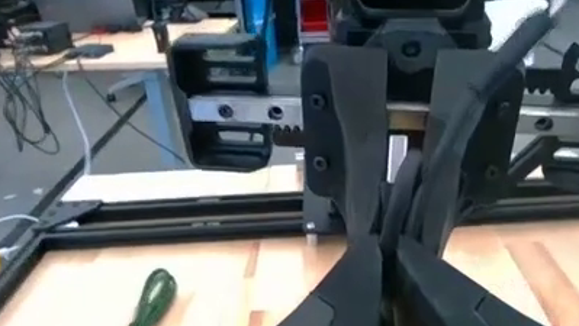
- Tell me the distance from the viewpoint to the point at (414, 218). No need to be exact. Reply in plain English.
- Roughly 111 millimeters from the viewpoint.
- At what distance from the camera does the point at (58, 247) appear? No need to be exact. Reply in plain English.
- Around 572 millimeters.
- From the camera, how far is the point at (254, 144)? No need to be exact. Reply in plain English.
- Somewhere near 204 millimeters.
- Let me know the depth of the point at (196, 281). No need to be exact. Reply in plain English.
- I'd say 500 millimeters.
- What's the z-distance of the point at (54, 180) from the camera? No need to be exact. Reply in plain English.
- It's 2670 millimeters away.
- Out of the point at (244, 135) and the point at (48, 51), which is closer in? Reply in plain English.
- The point at (244, 135) is nearer.
